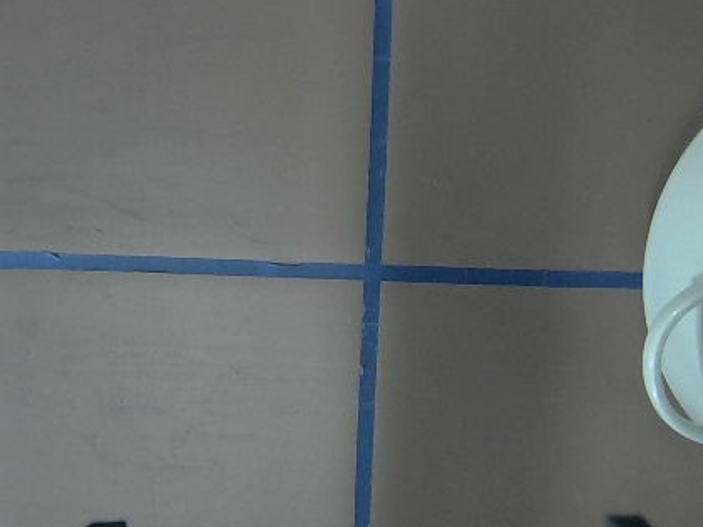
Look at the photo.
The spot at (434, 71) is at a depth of 17 in.
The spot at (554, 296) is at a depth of 18 in.
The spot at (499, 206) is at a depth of 18 in.
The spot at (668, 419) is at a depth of 14 in.
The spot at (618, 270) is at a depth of 18 in.
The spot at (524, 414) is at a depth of 18 in.
